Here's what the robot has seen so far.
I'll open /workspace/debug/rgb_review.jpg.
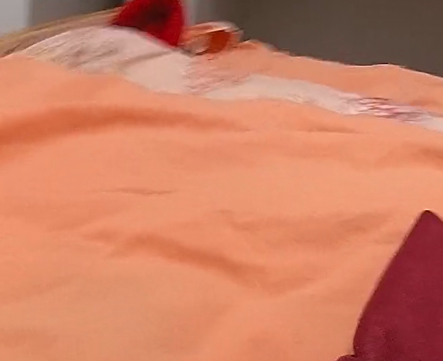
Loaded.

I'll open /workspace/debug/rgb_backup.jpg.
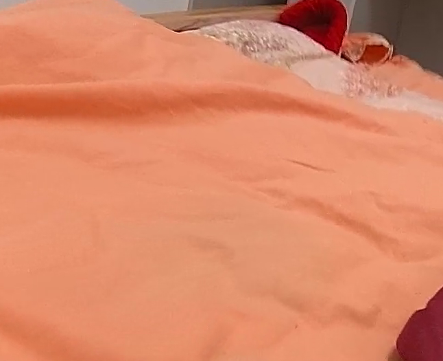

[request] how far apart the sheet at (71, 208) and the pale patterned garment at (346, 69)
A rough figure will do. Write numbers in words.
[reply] sixty-seven centimetres
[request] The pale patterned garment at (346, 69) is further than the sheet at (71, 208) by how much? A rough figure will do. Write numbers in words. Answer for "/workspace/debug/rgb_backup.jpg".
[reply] fifty-six centimetres
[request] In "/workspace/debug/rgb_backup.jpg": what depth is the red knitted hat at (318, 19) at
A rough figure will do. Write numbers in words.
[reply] one hundred fifteen centimetres
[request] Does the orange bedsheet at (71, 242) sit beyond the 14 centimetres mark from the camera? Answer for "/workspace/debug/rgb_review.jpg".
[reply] yes
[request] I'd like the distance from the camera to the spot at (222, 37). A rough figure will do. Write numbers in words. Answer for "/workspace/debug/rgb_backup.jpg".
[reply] eighty-five centimetres
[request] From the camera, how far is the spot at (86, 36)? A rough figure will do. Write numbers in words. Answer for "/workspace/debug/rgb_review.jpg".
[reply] eighty-one centimetres
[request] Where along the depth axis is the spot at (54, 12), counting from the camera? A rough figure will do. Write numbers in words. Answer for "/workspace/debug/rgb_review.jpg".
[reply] one hundred eighty-two centimetres
